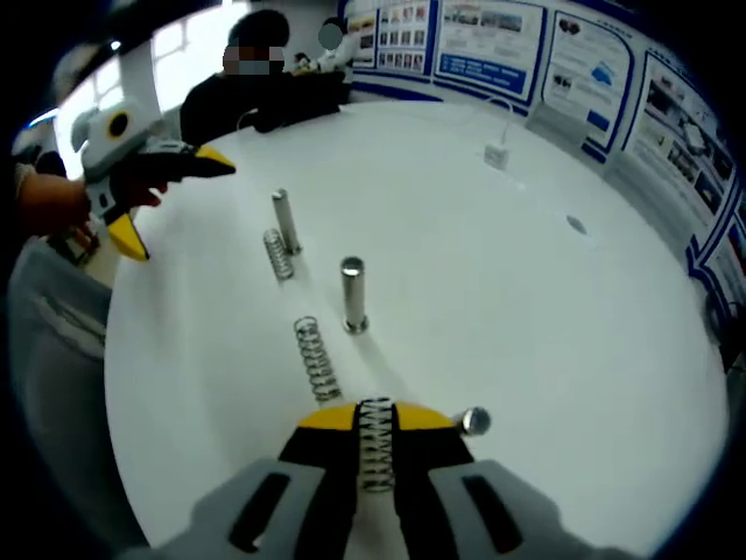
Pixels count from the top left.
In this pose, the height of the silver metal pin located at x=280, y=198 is six centimetres.
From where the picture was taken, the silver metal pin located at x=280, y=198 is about sixteen centimetres away.
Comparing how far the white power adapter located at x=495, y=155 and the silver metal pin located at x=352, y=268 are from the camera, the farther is the white power adapter.
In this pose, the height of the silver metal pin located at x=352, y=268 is six centimetres.
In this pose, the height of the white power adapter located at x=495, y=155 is four centimetres.
